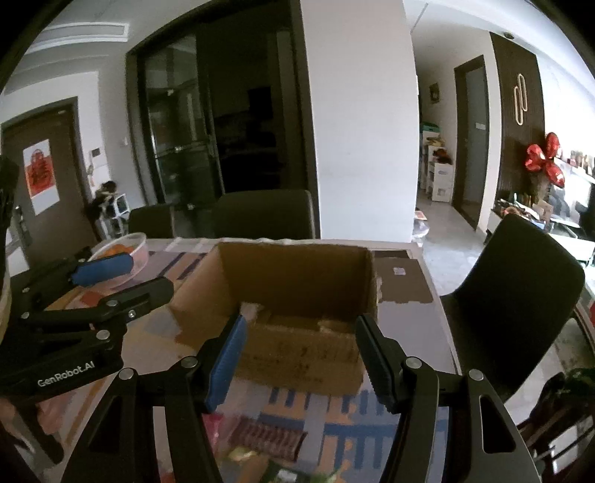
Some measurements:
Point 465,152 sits 238.6 centimetres from the camera.
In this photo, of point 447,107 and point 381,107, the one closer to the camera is point 381,107.
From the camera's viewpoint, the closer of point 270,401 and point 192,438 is point 192,438.
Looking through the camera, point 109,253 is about 57.0 centimetres away.
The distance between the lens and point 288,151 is 144.5 centimetres.
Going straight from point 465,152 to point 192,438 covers 365.8 centimetres.
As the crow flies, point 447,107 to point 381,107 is 268.5 centimetres.
